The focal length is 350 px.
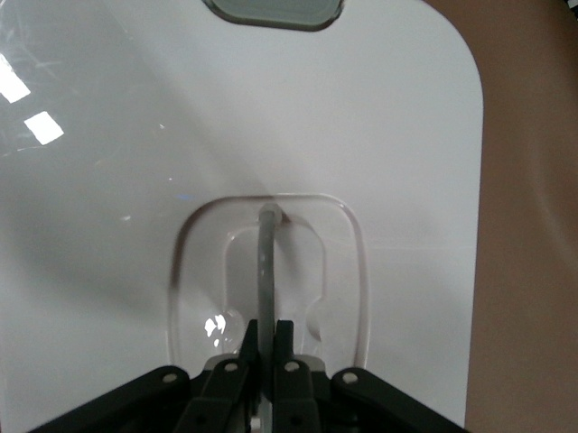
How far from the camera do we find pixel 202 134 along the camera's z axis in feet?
0.510

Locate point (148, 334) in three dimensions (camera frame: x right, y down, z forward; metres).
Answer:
(-0.067, 0.053, 0.163)

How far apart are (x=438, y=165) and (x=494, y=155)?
0.345m

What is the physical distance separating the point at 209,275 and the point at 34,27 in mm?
123

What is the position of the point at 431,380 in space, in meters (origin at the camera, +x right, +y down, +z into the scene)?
(0.072, 0.083, 0.180)

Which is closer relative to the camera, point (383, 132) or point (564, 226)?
point (383, 132)

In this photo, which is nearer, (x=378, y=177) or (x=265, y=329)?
(x=265, y=329)

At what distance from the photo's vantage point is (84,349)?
6.28 inches

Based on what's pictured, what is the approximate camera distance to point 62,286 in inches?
6.13

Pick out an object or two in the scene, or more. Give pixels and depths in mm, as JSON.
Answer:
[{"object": "handle", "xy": [265, 262], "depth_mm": 152}, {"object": "lid", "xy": [389, 134], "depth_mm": 165}]

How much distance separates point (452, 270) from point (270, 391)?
0.357 feet

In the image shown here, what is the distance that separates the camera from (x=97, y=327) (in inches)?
6.29

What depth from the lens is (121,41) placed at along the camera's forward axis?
0.144 meters

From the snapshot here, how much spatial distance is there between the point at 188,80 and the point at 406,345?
163 millimetres

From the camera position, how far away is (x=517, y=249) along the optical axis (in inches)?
19.10

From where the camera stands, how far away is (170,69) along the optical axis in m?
0.148

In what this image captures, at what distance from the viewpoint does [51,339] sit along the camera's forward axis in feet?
0.513

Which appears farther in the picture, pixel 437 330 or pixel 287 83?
pixel 437 330
